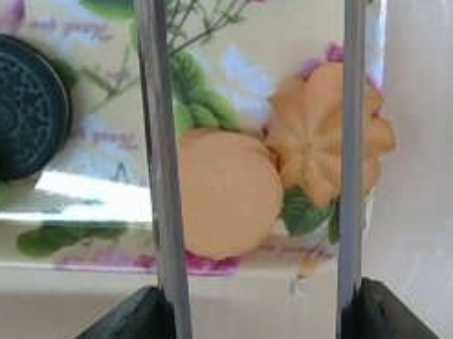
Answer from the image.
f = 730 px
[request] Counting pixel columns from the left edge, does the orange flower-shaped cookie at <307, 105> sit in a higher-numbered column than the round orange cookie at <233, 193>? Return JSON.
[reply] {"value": "yes"}
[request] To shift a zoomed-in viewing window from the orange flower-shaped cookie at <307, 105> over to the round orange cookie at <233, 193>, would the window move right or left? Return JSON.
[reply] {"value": "left"}
